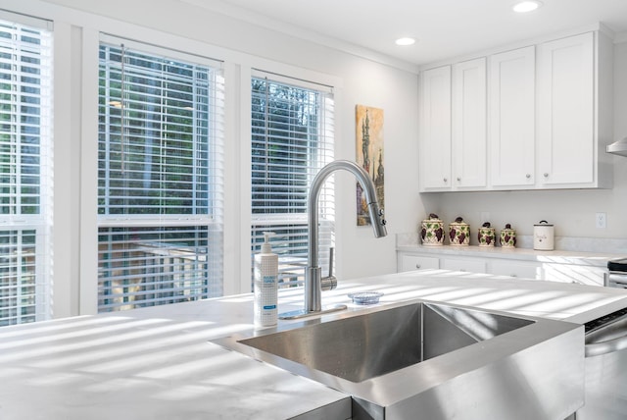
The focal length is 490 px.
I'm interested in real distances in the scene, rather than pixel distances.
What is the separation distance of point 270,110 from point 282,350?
7.93ft

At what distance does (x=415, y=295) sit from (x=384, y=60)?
2.93 m

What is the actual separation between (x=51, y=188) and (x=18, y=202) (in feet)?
0.51

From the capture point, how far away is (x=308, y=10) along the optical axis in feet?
10.3

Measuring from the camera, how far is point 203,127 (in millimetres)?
3000

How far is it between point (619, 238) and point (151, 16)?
3449mm

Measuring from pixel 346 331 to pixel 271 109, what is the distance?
7.63 ft

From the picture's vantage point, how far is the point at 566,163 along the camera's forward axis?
347 centimetres

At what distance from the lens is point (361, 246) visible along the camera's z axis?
3.93 metres

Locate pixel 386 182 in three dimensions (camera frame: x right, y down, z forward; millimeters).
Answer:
(616, -236, 4137)

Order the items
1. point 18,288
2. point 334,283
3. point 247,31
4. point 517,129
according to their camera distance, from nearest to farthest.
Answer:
point 334,283
point 18,288
point 247,31
point 517,129

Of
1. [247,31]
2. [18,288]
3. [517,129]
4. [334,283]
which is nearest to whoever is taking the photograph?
[334,283]

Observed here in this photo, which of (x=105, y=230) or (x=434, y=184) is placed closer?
(x=105, y=230)

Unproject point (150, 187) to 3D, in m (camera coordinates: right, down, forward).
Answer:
(-0.91, -0.12, 2.74)

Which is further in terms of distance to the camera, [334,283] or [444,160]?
[444,160]

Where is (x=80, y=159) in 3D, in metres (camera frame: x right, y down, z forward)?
(-1.17, -0.25, 2.46)

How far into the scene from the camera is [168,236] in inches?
112

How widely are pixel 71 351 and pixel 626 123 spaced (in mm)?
3797

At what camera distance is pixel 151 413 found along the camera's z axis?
0.68 metres

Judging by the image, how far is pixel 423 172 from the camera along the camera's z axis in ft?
14.5

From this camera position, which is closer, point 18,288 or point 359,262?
point 18,288

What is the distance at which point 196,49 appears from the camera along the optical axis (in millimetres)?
2922

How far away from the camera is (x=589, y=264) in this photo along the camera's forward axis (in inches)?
124
